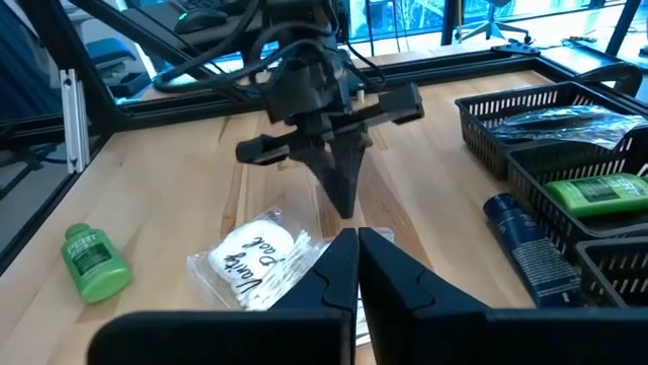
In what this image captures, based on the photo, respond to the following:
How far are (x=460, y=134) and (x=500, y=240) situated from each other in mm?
184

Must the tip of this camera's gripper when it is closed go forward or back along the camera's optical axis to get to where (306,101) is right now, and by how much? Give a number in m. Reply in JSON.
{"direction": "forward", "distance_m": 0.141}

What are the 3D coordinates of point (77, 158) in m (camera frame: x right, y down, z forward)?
(-0.355, -0.034, 0.457)

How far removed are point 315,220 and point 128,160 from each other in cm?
31.1

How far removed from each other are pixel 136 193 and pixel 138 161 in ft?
0.260

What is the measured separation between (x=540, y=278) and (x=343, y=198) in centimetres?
16.6

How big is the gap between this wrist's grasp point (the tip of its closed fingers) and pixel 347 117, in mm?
205

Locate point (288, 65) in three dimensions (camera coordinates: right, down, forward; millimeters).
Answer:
(-33, -89, 250)

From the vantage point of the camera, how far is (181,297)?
277 millimetres

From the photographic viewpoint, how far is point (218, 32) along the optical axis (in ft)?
2.509

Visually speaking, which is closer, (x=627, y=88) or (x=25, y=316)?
(x=25, y=316)

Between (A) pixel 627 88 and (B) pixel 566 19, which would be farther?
(B) pixel 566 19

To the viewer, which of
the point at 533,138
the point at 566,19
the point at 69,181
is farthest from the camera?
the point at 566,19

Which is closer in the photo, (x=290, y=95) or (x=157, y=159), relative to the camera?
(x=290, y=95)

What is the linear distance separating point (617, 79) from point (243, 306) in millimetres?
566

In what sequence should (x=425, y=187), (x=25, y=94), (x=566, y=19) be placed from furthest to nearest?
1. (x=566, y=19)
2. (x=25, y=94)
3. (x=425, y=187)

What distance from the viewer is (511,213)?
0.916 feet

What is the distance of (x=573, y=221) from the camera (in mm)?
229

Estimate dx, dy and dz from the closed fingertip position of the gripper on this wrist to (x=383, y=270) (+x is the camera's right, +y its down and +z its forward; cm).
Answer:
(0.1, 0.1, -3.4)

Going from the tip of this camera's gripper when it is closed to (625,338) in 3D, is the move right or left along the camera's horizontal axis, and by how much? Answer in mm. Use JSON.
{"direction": "right", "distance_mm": 22}

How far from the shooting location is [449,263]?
276mm

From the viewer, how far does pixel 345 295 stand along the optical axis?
2.47 inches

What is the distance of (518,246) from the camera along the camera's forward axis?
261 millimetres

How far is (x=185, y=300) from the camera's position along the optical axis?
0.274m

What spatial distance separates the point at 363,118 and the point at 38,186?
1.469ft

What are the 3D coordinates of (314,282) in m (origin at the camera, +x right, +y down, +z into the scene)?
(-0.004, 0.020, 0.068)

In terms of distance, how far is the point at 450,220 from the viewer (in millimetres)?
315
